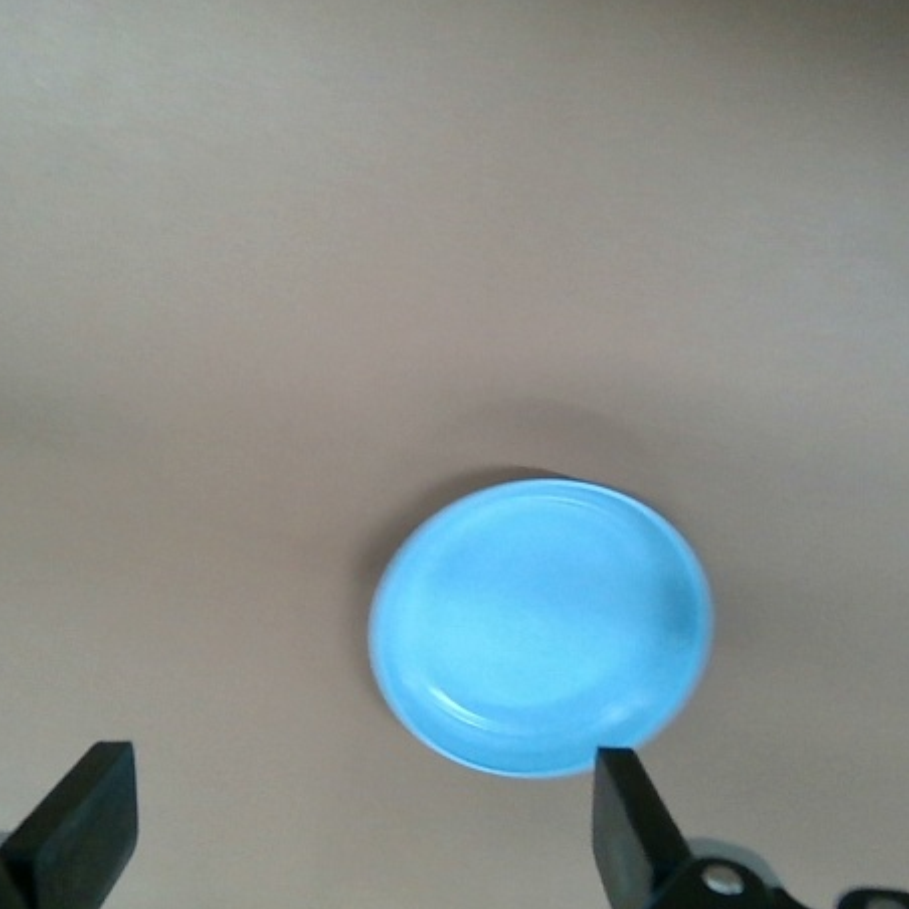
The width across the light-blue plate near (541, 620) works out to 20.3 centimeters.
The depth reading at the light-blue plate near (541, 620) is 47.3 centimeters.
